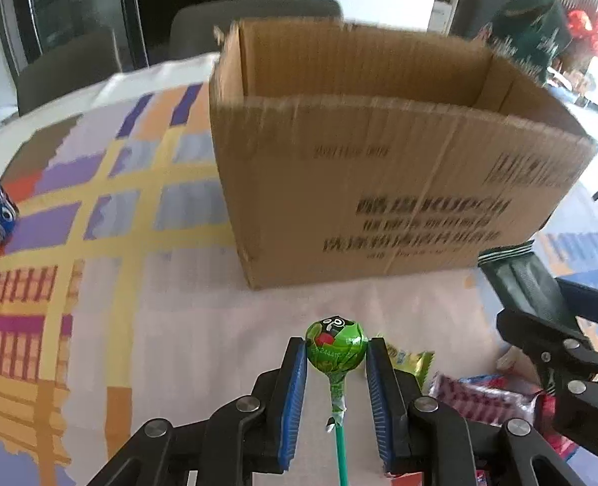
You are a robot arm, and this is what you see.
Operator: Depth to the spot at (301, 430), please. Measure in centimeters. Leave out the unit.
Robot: 16.9
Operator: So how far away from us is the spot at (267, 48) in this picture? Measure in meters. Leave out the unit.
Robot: 0.205
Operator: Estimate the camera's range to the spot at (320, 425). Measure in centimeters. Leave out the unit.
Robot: 17.1
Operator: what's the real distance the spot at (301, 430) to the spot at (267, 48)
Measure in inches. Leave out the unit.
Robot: 10.8
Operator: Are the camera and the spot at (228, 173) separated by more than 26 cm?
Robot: no
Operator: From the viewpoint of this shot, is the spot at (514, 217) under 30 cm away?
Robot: yes
